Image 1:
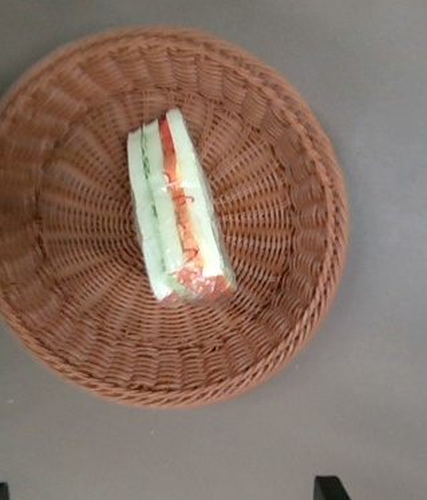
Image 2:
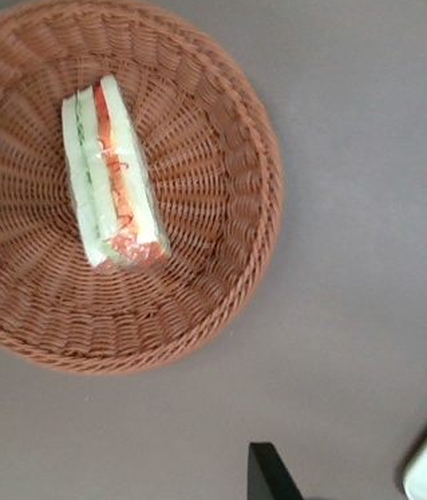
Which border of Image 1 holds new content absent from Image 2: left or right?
left
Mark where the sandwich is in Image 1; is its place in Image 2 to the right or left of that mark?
left
